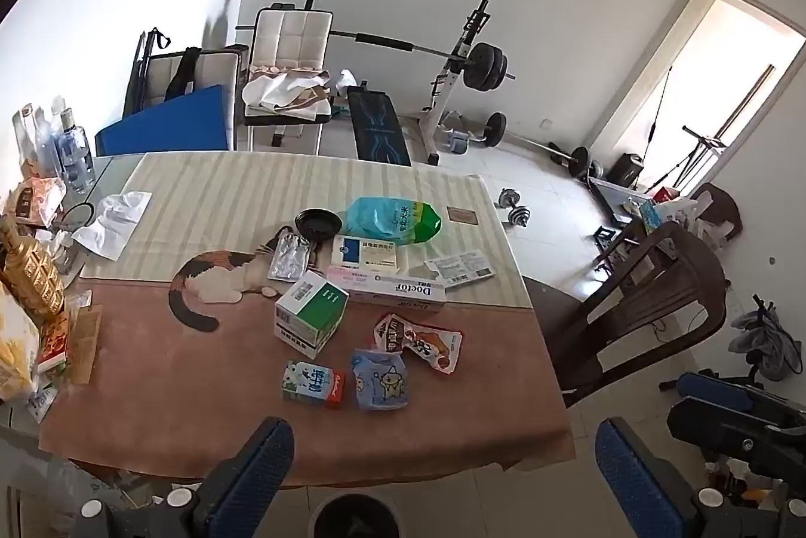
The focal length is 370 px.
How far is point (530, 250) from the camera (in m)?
2.130
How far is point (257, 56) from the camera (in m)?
1.323
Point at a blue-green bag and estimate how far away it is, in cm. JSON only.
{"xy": [394, 219], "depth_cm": 71.3}
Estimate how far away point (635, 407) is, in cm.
171.8
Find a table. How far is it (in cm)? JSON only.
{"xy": [201, 385], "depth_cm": 44.4}
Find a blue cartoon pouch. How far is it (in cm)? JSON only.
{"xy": [382, 381], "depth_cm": 52.4}
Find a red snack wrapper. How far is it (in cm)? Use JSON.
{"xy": [419, 342], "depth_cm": 61.2}
